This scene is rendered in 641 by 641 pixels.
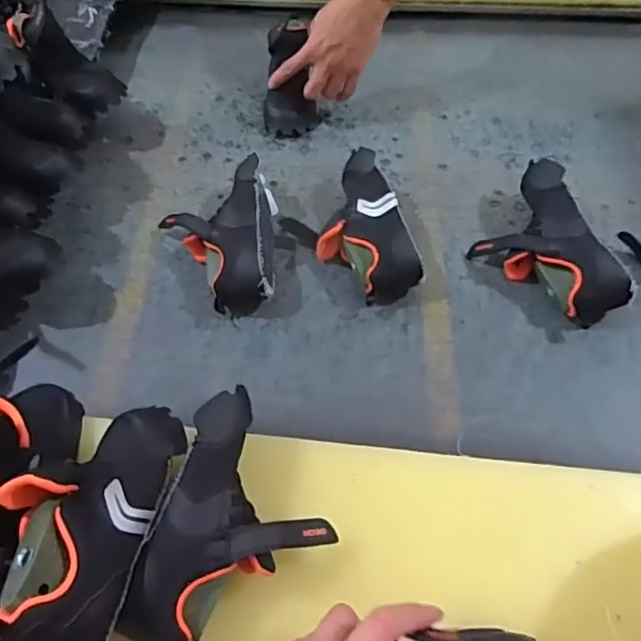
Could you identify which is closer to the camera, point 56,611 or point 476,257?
point 56,611

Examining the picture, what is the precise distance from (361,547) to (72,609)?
0.741 feet

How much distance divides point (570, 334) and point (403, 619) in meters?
0.401

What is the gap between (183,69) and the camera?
889 millimetres

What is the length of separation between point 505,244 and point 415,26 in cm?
50.7

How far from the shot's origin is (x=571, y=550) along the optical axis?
0.492 m

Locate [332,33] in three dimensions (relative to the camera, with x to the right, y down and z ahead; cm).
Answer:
(1.3, -37.0, 73.2)

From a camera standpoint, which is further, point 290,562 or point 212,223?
point 212,223

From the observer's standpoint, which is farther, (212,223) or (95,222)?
(95,222)

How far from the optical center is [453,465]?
0.530 metres

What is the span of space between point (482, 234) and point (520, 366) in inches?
7.08

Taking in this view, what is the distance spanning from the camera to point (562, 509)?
0.511m

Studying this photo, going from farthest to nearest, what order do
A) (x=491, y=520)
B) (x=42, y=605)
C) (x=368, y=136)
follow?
(x=368, y=136) → (x=491, y=520) → (x=42, y=605)

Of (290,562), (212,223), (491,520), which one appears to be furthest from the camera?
(212,223)

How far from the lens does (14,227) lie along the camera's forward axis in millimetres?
625

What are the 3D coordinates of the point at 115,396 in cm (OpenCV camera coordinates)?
(-21.5, 7.8, 57.9)

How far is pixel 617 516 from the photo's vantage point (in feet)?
1.660

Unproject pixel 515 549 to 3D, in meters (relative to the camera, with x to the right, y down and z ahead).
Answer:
(0.158, 0.188, 0.494)

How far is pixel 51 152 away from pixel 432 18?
26.86 inches

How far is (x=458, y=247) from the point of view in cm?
71.7

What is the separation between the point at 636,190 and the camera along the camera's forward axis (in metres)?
0.778

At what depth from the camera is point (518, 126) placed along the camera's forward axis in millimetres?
845

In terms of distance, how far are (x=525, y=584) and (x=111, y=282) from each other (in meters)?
0.520
